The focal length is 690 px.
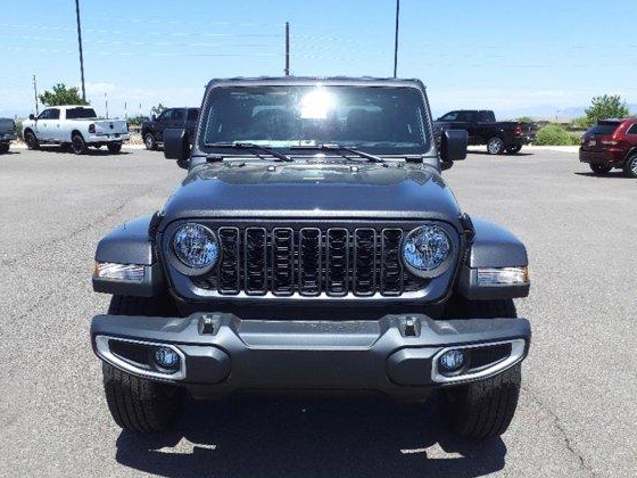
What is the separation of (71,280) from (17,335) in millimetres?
1779

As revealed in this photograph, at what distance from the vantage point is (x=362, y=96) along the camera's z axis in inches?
182

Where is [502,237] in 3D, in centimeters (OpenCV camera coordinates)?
(91, -1, 345)

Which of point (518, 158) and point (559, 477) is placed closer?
point (559, 477)

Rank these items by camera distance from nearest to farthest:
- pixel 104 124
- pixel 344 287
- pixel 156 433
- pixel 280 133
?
pixel 344 287 < pixel 156 433 < pixel 280 133 < pixel 104 124

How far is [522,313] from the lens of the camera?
615 cm

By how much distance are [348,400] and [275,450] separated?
64 centimetres

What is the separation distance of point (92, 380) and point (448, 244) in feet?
8.51

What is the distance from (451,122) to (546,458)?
26.8m

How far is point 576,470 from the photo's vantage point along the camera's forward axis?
3.41 meters

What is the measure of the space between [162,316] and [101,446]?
0.82 metres

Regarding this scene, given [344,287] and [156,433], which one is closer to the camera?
[344,287]

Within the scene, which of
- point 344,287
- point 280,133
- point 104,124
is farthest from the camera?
point 104,124

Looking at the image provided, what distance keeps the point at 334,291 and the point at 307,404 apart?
1303 millimetres

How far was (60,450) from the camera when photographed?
11.7ft

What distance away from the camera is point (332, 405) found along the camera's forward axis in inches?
166

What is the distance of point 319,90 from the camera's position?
4.64m

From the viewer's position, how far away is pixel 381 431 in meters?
3.87

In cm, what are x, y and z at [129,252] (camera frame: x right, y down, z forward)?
(-91, 6, 332)

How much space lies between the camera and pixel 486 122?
2909 cm

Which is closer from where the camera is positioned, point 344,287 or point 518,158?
point 344,287

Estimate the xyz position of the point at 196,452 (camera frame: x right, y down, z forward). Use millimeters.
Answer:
(-638, 1114, 3602)

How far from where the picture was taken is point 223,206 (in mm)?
3163
